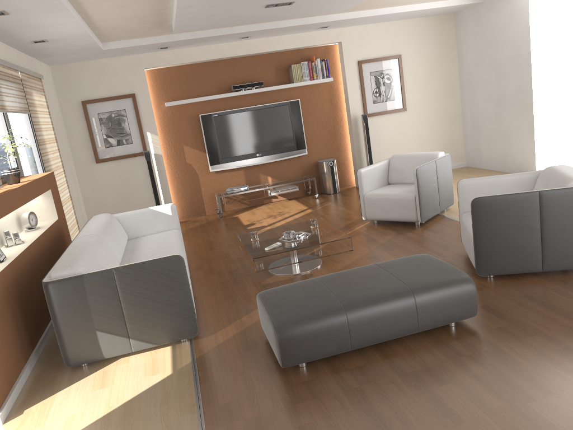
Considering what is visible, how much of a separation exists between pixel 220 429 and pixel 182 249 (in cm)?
232

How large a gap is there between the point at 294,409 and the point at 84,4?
368 centimetres

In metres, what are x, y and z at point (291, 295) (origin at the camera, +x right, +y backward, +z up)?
(0.03, -3.14, -0.51)

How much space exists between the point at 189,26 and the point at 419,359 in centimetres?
437

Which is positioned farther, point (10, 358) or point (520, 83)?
point (520, 83)

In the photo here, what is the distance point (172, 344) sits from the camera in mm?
3530

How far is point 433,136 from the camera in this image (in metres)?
8.32

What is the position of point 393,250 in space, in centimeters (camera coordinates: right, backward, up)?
(103, -478, -34)

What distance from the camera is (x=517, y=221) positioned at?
11.7 ft

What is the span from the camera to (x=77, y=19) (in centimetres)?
435

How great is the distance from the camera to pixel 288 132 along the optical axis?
25.9 ft

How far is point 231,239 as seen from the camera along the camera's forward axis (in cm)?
613

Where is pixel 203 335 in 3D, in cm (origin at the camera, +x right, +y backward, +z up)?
(-60, -359, -87)

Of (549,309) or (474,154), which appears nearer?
(549,309)

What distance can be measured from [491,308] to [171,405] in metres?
2.13

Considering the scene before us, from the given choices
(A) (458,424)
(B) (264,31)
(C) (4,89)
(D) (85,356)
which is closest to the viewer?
(A) (458,424)

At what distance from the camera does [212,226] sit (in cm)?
703

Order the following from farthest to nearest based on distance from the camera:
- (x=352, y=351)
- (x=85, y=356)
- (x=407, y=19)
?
(x=407, y=19)
(x=85, y=356)
(x=352, y=351)

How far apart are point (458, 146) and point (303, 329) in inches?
259

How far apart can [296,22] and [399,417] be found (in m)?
5.59

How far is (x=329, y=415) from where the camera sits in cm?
246

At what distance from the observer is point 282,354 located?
2811mm

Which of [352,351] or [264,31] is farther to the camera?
[264,31]
